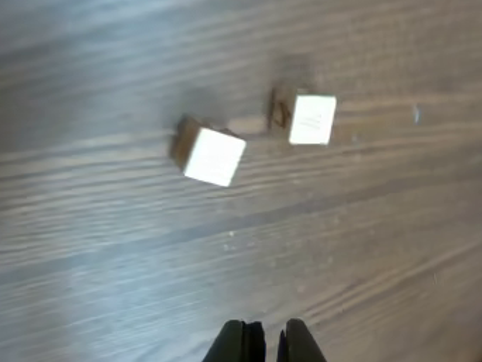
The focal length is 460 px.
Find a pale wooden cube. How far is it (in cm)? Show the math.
Location: (210, 148)
Edges: (176, 143), (237, 165)
Span in pixels = sqrt((237 - 176)^2 + (165 - 143)^2) = 65 px
Actual span: about 4.0 cm
Distance from the camera = focal length * actual span / span in pixels = 460 * 4.0 / 65 = 28.3 cm
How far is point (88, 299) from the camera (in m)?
0.299
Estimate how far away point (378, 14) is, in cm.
31.3
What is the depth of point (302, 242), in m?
0.359
